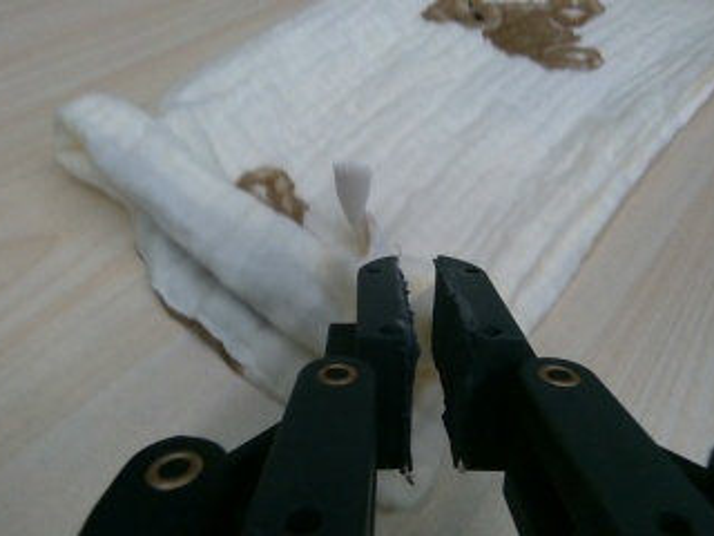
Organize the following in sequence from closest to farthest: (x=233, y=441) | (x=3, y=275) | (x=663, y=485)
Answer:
(x=663, y=485) < (x=233, y=441) < (x=3, y=275)

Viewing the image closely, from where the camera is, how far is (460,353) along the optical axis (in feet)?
0.263

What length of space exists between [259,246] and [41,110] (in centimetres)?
11.4

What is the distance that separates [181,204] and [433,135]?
9.5 cm

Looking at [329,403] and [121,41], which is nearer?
[329,403]

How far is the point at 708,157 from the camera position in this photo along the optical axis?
17.8 cm

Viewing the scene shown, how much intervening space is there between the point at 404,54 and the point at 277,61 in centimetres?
5.2

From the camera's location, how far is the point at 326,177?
16.1 centimetres

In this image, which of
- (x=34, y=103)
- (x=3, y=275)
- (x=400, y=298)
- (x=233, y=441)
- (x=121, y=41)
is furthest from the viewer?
(x=121, y=41)

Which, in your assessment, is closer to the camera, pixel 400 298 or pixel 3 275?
pixel 400 298

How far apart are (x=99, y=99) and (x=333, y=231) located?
7.6 cm

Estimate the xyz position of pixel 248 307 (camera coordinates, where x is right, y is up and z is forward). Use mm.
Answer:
(-26, -9, 117)

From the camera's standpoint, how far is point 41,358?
12.4 cm

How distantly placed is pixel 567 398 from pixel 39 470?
0.374 ft

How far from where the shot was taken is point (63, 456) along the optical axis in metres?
0.113

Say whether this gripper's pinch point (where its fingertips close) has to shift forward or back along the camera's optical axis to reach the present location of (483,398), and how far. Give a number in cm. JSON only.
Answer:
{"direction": "back", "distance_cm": 3.7}

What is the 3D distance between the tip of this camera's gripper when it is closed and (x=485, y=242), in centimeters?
4.9

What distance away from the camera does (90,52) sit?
18.7 centimetres

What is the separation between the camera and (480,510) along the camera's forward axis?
111 millimetres

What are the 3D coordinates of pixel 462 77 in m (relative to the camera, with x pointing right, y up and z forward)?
(0.043, 0.077, 0.193)

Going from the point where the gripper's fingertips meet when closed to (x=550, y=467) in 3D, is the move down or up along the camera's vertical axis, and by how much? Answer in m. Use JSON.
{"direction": "down", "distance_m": 0.017}

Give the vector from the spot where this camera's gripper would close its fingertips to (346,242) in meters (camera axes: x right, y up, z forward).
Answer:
(-0.017, 0.015, 0.026)

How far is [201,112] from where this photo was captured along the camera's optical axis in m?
0.173

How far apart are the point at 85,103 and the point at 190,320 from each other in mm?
71

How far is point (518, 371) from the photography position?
0.233 ft

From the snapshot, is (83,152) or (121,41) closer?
(83,152)

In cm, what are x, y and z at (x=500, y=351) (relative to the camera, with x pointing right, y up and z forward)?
(2.2, -1.3, 7.4)
